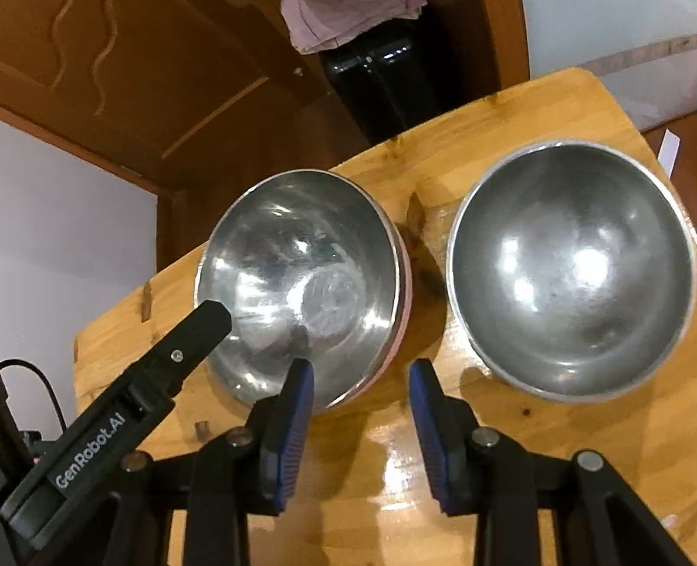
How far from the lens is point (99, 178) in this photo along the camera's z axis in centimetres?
109.9

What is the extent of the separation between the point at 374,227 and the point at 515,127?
0.127 meters

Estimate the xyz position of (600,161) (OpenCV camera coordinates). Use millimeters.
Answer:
(109, -52, 121)

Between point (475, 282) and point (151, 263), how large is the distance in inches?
54.63

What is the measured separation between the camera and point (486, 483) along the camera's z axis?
0.221 feet

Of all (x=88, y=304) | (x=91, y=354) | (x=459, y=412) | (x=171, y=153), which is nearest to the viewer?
(x=459, y=412)

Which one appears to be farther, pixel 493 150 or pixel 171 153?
pixel 171 153

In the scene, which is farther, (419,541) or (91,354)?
(91,354)

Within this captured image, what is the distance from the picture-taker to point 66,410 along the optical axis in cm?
73.8

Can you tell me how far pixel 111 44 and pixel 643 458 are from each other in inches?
51.24

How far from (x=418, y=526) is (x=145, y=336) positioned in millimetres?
297

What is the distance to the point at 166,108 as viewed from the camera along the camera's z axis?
3.325 feet

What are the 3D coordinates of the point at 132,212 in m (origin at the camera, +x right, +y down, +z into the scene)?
(-0.865, -0.278, 1.230)

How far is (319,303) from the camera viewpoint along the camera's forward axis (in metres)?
0.194

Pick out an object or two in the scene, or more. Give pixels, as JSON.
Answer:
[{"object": "brown door", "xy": [37, 18]}]

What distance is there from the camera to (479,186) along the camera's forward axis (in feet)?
0.468

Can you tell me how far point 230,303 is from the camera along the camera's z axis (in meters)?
0.195

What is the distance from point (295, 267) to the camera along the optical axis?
0.194 metres
